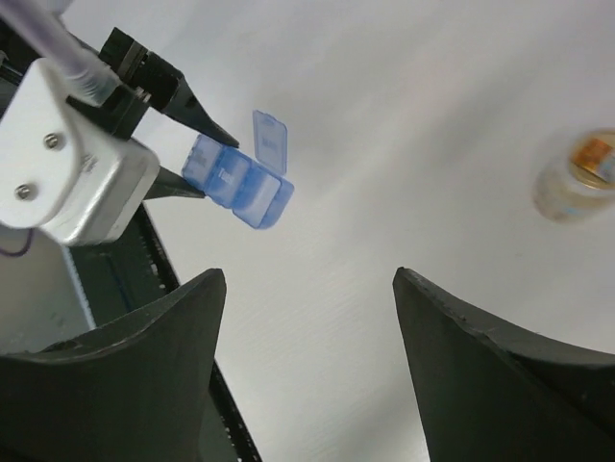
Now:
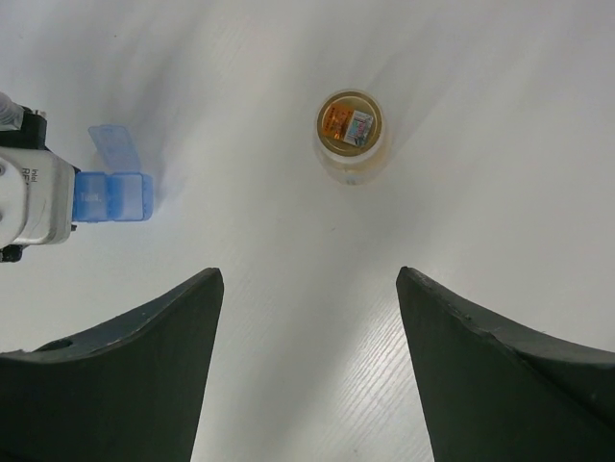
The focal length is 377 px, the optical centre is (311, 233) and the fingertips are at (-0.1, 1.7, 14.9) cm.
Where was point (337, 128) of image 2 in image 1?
[591, 160]
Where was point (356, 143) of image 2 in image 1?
[607, 179]
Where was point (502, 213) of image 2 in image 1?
out of view
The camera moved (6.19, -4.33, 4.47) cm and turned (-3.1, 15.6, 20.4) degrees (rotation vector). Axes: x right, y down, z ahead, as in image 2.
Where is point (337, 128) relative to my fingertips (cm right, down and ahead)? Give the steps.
Same point in image 1: (591, 160)
Lens distortion: small
Without the rotation = (591, 160) rotated by (3.1, -15.6, -20.4) degrees = (422, 84)
Shift in x = 422 - 337 = 85 px
Pixels from centre = 422 - 311 = 111 px
Depth = (focal length * move right - pixels from centre * move ahead) / shift = (377 * 6.19 - 111 * 4.47) / 85 = (2333.63 - 496.17) / 85 = 1837.46 / 85 = 21.6 cm
Right of the camera = (x - centre x) * depth / focal length = (337 - 311) * 21.6 / 377 = 1.5 cm
Down from the camera = (y - centre y) * depth / focal length = (128 - 233) * 21.6 / 377 = -6.0 cm
Offset = (right, down, depth) - fingertips = (1.5, -6.0, 21.6) - (-0.1, 1.7, 14.9) = (1.6, -7.7, 6.7) cm
Between the fingers? no
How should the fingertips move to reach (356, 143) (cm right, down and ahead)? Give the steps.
Same point in image 1: (607, 179)
Lens distortion: small
Without the rotation = (607, 179) rotated by (3.1, -15.6, -20.4) degrees = (438, 97)
Shift in x = 438 - 356 = 82 px
Pixels from centre = 438 - 311 = 127 px
Depth = (focal length * move right - pixels from centre * move ahead) / shift = (377 * 6.19 - 127 * 4.47) / 82 = (2333.63 - 567.69) / 82 = 1765.94 / 82 = 21.5 cm
Right of the camera = (x - centre x) * depth / focal length = (356 - 311) * 21.5 / 377 = 2.6 cm
Down from the camera = (y - centre y) * depth / focal length = (143 - 233) * 21.5 / 377 = -5.1 cm
Offset = (right, down, depth) - fingertips = (2.6, -5.1, 21.5) - (-0.1, 1.7, 14.9) = (2.7, -6.8, 6.6) cm
Between the fingers? no
